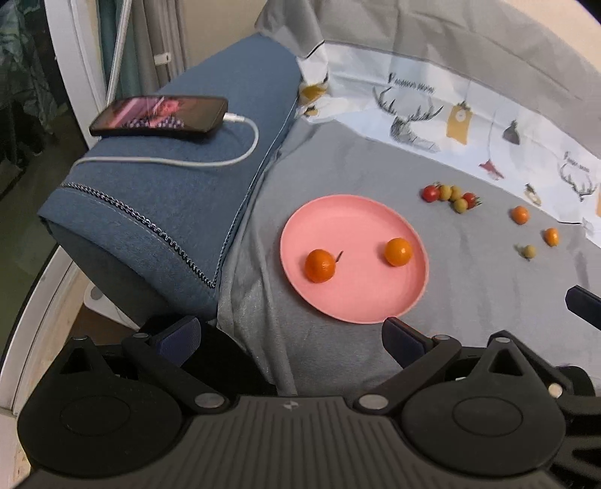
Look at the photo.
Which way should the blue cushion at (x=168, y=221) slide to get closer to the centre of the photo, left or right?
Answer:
right
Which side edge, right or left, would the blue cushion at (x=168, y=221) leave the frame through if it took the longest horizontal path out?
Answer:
right
